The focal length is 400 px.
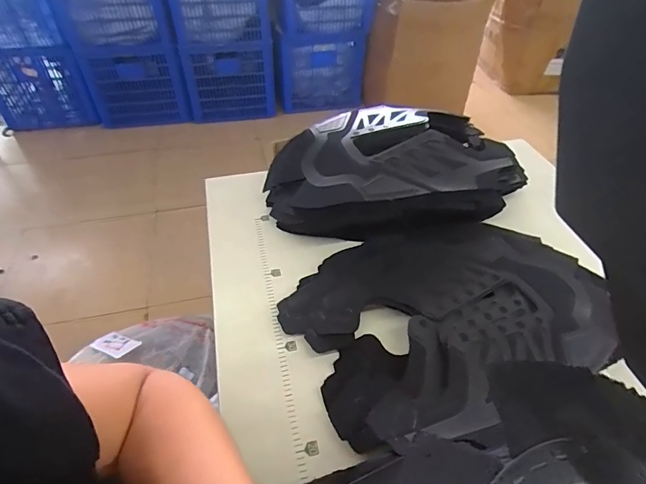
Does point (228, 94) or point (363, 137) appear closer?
point (363, 137)

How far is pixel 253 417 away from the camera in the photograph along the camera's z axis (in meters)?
0.372

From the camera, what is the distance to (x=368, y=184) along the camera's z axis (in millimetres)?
472

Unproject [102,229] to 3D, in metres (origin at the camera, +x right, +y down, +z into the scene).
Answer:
(-0.867, -0.051, 1.574)

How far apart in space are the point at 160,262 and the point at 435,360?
132.7cm

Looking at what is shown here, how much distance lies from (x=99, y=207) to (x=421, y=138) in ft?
5.046

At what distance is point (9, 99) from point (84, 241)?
3.433 feet

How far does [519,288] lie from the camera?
1.429ft

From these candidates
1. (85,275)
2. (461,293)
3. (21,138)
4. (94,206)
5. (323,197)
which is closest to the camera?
(461,293)

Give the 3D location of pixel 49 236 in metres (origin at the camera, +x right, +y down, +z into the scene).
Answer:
(-1.072, -0.022, 1.567)

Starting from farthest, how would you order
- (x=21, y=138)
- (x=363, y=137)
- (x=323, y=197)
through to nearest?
(x=21, y=138), (x=363, y=137), (x=323, y=197)

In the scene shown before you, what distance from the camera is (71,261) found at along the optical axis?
60.69 inches

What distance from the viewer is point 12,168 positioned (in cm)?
190.4

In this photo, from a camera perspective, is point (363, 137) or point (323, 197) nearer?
point (323, 197)

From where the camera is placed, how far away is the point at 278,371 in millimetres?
396

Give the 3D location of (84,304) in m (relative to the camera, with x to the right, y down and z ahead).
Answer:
(-0.838, 0.220, 1.407)

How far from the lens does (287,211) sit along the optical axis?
50.6cm

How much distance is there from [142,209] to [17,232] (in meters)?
0.458

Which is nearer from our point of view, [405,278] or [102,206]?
[405,278]

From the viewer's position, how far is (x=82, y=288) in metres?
1.458

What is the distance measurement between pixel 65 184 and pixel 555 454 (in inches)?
78.61

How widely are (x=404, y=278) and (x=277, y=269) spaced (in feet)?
0.494

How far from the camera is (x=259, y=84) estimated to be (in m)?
2.182
